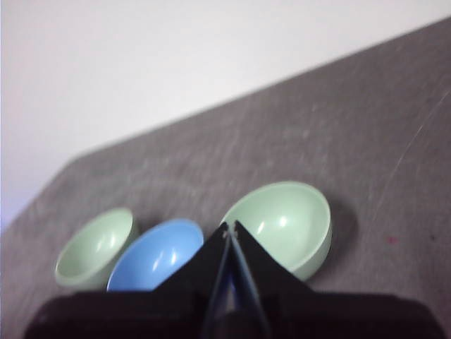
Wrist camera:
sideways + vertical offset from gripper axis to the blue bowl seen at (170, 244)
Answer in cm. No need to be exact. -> Shift 9 centimetres to the left and 19 centimetres down.
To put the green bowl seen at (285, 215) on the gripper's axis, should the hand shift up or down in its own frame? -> Shift down.
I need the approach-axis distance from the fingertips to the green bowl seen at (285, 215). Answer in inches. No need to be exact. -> 10 inches in the pointing direction.
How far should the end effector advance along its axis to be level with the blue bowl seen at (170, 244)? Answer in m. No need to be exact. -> Estimated 0.26 metres.
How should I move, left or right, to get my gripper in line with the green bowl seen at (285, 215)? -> The green bowl seen at (285, 215)? right.
